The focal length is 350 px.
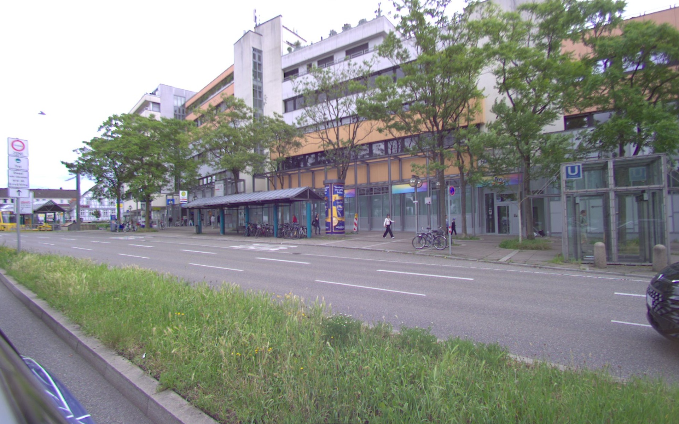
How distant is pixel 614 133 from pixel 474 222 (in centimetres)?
1292

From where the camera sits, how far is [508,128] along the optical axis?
57.0 feet

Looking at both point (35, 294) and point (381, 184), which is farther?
point (381, 184)

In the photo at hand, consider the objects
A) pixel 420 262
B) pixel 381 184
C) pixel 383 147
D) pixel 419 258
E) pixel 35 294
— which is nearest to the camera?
pixel 35 294

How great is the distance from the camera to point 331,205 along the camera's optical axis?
25175 millimetres

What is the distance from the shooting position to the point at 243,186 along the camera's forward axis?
43.1 metres

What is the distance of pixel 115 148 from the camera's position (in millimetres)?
35152

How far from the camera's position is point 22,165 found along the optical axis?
12.2 meters

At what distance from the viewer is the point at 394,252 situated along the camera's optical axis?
1736 centimetres

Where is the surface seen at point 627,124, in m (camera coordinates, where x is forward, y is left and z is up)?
(12.95, -10.78, 3.09)

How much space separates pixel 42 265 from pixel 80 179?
41175 millimetres

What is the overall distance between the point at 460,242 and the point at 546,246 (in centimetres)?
527

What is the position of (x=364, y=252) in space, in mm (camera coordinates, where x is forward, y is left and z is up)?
(17895, -1538, -2067)

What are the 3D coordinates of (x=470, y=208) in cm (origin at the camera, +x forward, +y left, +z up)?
(2839, -1099, 17)

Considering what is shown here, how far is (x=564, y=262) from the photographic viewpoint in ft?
40.4

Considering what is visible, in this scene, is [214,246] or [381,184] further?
[381,184]

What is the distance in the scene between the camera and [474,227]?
2569cm

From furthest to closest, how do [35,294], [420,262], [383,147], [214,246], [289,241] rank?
[383,147] > [289,241] > [214,246] > [420,262] > [35,294]

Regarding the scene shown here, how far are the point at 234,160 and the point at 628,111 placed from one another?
26.1 m

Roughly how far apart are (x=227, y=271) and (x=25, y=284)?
471 centimetres

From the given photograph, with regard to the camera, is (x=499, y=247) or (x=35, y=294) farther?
(x=499, y=247)

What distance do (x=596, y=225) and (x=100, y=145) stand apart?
1698 inches

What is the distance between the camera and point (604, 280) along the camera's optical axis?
945cm
